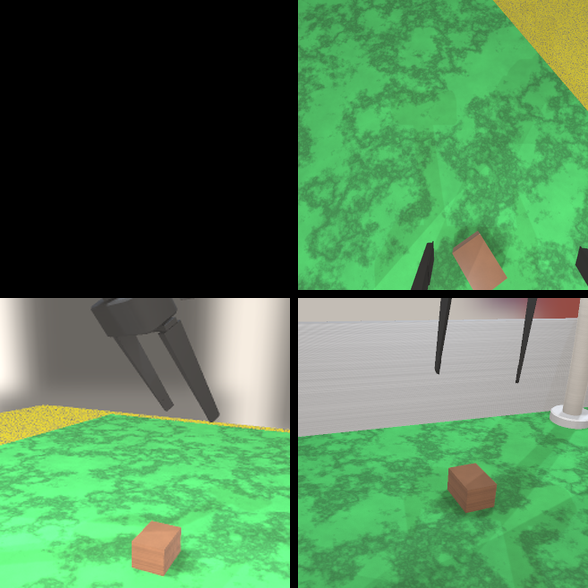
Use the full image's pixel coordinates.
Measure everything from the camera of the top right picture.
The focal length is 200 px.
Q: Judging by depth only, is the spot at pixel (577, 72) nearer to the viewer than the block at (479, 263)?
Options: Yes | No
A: No
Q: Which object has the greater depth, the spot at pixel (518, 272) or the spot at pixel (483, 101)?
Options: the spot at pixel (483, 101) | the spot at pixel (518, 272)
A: the spot at pixel (483, 101)
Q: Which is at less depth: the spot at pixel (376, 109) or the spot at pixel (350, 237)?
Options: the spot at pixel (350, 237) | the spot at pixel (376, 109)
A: the spot at pixel (350, 237)
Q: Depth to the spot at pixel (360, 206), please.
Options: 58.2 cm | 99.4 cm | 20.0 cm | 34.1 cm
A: 34.1 cm
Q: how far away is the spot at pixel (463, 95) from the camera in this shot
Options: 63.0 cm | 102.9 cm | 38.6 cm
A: 38.6 cm
